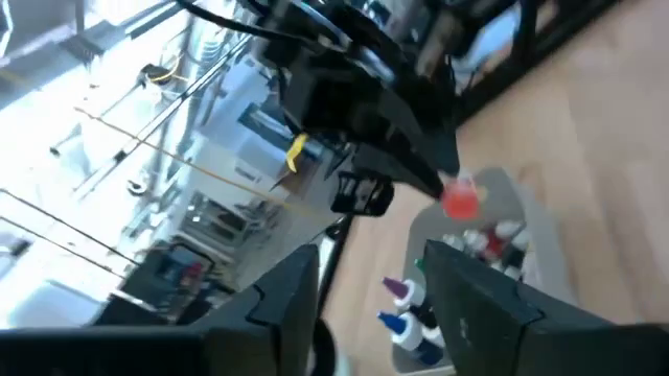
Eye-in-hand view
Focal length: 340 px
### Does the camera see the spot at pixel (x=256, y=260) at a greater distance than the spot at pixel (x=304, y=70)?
Yep

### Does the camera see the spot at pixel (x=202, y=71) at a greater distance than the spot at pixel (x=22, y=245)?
Yep

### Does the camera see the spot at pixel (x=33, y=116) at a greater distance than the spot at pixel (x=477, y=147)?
Yep

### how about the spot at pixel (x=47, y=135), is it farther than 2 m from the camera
Yep

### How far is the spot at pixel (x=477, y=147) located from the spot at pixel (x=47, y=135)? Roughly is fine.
4.1 m

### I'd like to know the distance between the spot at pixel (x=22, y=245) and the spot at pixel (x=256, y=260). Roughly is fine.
2.5 m

